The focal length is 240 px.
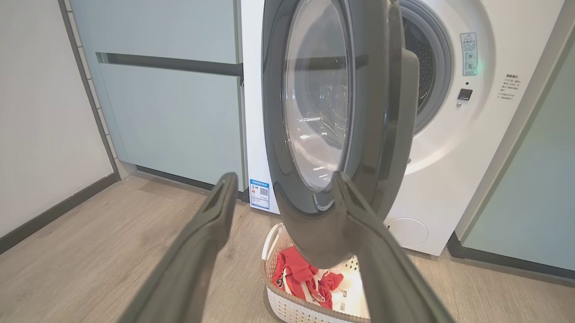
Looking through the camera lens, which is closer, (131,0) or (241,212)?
(131,0)

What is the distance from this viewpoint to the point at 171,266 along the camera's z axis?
65mm

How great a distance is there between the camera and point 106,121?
88.9cm

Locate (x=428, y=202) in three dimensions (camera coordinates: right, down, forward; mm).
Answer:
(361, 106, 607)

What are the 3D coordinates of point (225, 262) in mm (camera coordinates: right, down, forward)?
(-175, 287, 696)

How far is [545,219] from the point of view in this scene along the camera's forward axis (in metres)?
0.54

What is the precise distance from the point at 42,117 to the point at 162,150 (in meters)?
0.36

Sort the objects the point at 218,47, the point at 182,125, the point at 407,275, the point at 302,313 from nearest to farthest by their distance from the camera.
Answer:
the point at 407,275
the point at 302,313
the point at 218,47
the point at 182,125

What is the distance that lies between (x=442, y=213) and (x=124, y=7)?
1.00 metres

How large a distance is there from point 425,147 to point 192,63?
2.071ft

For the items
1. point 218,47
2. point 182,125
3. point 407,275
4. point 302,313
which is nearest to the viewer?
point 407,275

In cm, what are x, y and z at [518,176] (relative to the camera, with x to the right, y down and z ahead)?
(51.4, 3.5, 50.6)

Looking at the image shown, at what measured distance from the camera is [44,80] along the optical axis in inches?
27.34

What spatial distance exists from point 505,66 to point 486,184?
283mm

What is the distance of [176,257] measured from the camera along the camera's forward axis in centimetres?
6.7

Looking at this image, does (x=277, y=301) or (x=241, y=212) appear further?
(x=241, y=212)

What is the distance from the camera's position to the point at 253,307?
1.924 ft

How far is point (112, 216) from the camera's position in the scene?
2.815 ft

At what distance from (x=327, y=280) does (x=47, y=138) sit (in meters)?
0.95

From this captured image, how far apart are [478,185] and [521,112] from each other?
0.20m

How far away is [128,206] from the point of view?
2.955 ft

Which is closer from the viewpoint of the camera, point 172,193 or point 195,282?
point 195,282

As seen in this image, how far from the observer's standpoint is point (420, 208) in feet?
2.05
